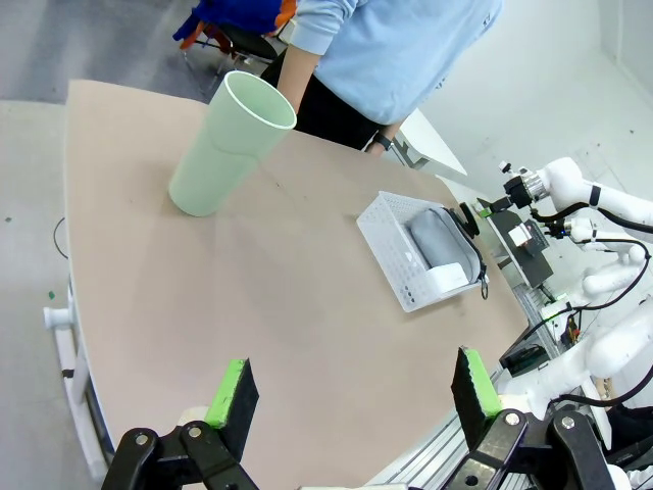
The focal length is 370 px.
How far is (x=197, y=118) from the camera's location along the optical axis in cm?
53.1

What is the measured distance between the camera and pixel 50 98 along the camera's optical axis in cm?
126.2

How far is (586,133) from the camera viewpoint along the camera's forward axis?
9.271 feet

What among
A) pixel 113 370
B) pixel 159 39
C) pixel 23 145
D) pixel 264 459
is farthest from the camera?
pixel 159 39

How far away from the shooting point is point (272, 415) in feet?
1.125

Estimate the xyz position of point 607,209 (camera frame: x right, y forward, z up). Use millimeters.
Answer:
(787, 823, 115)

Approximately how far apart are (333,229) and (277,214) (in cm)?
11.2

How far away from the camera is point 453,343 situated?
65.6 cm

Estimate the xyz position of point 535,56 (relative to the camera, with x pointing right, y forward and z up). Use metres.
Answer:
(1.796, 2.527, 1.674)

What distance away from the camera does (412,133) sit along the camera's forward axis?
4.699 feet

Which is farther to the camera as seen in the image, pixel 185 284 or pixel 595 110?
pixel 595 110

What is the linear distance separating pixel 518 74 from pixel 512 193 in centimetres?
244.1

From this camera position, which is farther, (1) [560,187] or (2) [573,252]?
(2) [573,252]

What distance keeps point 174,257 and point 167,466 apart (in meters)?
0.313

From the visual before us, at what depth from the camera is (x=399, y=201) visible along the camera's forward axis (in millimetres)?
688

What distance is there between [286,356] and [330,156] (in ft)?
1.529

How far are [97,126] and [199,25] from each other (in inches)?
80.32

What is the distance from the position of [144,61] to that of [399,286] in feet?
7.027

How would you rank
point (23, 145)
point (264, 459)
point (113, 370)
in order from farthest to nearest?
point (23, 145) > point (264, 459) > point (113, 370)

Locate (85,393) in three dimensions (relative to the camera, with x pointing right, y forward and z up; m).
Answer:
(-0.677, 0.824, -0.400)

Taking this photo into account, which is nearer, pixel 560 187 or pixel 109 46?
pixel 560 187

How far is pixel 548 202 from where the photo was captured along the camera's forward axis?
3.030 meters

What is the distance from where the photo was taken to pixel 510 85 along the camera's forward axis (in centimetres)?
277.8
